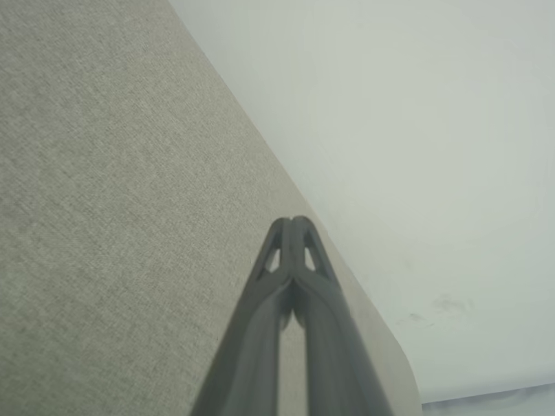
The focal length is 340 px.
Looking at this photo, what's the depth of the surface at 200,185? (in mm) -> Its depth is about 275 millimetres.
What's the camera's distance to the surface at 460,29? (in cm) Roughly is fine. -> Roughly 50 centimetres.
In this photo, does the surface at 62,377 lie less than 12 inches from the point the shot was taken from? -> Yep.
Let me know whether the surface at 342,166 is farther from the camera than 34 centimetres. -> Yep.
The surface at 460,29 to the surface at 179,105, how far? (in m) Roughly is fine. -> approx 0.46 metres
